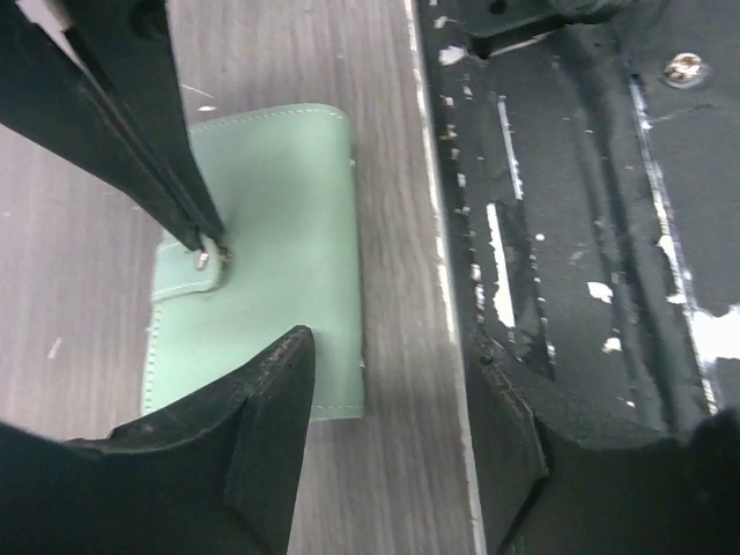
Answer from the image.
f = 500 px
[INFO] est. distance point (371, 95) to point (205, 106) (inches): 3
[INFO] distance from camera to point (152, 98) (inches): 4
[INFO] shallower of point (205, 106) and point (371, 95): point (371, 95)
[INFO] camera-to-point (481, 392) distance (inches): 4
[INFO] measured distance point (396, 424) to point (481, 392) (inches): 2
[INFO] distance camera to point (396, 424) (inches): 6
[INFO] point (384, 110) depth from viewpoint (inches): 7
